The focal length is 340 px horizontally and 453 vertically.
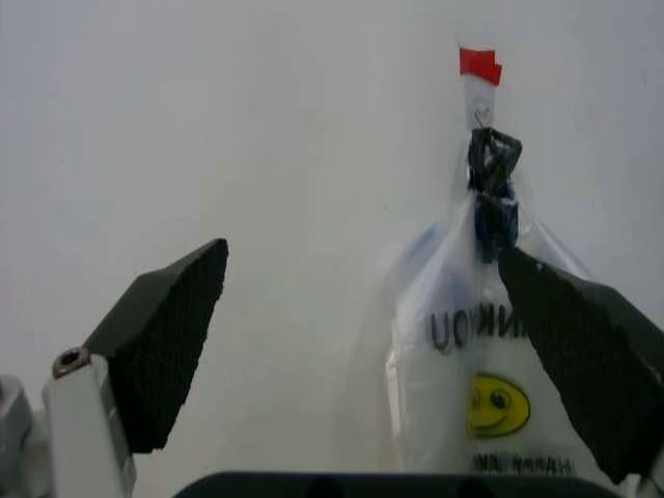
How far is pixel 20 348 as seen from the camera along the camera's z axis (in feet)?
1.12

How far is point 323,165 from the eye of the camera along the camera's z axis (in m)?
0.40

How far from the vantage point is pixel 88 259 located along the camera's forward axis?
353mm

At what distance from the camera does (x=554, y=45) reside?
1.488 feet

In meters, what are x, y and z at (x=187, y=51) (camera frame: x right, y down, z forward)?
(-0.155, -0.163, 0.364)

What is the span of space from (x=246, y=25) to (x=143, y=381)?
36.8cm

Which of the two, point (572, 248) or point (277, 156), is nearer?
point (277, 156)

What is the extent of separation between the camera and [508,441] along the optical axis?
433mm

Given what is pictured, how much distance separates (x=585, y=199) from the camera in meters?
0.47

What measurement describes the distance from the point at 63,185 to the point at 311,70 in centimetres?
28.0

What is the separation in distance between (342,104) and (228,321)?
232 millimetres

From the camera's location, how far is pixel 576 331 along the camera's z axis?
0.09 m

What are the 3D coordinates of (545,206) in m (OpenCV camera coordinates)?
(0.296, -0.046, 0.460)

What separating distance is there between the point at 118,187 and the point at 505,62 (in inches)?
19.04

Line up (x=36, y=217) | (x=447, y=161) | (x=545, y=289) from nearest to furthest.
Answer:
(x=545, y=289), (x=36, y=217), (x=447, y=161)

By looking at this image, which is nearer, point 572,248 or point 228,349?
point 228,349

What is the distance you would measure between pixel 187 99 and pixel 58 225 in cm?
16.5

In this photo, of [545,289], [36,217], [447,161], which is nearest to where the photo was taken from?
[545,289]

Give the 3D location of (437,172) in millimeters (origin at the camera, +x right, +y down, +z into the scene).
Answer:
(137, -75, 428)

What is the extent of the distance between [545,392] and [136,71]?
1.853ft

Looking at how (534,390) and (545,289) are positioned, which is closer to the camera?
(545,289)

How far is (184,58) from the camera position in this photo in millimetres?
364

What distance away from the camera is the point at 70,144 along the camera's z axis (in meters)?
0.34
